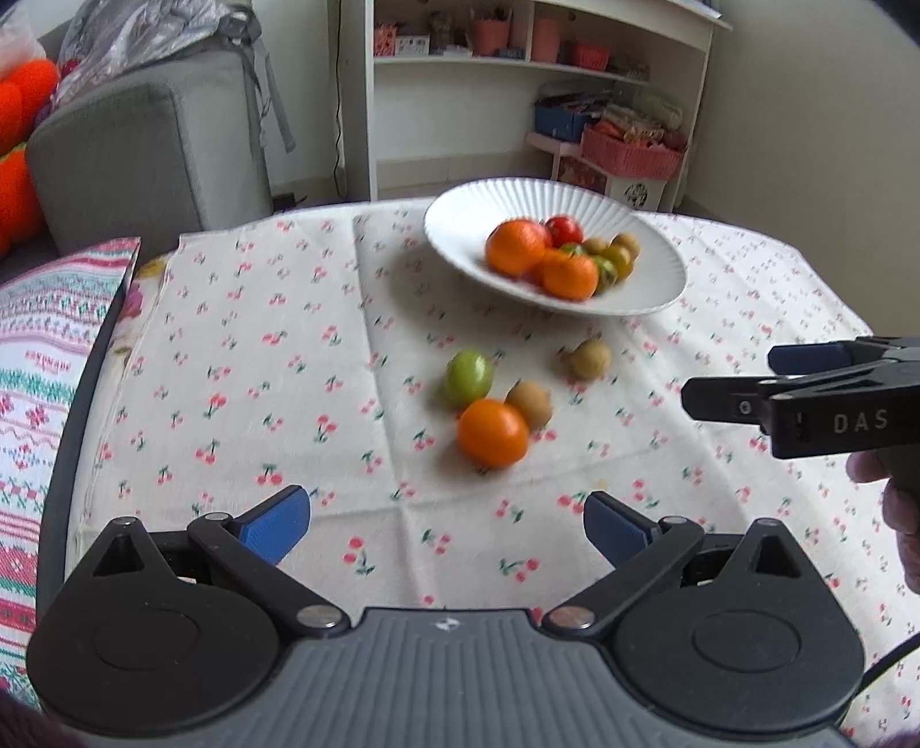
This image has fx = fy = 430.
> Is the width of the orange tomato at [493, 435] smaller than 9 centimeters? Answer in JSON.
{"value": true}
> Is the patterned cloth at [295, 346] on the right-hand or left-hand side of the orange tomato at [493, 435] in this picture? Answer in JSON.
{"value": "left"}
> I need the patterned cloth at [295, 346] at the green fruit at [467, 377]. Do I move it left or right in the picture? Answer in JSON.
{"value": "right"}
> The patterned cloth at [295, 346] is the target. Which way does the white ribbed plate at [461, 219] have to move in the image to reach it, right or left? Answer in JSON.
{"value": "left"}
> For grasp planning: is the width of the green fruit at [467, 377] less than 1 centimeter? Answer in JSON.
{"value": false}
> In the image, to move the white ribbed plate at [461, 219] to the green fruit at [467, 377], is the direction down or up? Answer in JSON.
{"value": "down"}
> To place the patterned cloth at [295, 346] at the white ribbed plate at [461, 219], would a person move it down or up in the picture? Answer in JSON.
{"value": "up"}
